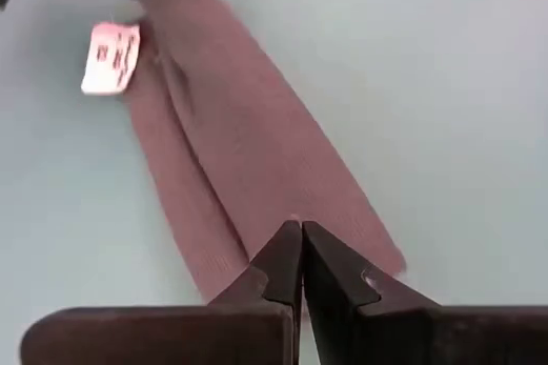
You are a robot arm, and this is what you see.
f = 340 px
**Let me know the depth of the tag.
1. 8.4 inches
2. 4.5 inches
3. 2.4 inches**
1

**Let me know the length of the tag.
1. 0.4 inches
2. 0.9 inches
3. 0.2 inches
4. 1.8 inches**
4

